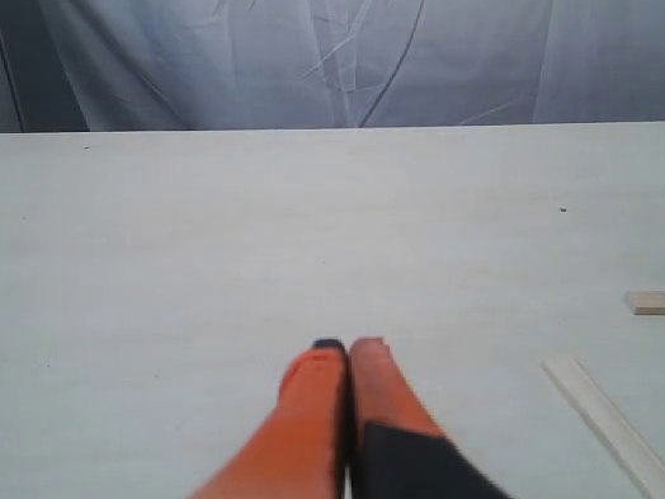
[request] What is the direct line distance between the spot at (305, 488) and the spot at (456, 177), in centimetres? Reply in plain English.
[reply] In the real scene, the spot at (305, 488) and the spot at (456, 177) are separated by 54 cm, point to point.
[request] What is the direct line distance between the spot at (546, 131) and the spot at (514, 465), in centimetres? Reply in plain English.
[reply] In the real scene, the spot at (546, 131) and the spot at (514, 465) are separated by 47 cm, point to point.
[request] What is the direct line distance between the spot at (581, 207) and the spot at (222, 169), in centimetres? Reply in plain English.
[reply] In the real scene, the spot at (581, 207) and the spot at (222, 169) are separated by 33 cm, point to point.
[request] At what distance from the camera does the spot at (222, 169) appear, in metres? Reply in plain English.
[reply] The range from the camera to the spot at (222, 169) is 0.60 m.
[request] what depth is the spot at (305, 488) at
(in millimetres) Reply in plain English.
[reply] In camera coordinates, the spot at (305, 488) has a depth of 71 mm.
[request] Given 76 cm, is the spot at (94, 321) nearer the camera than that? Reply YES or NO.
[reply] YES
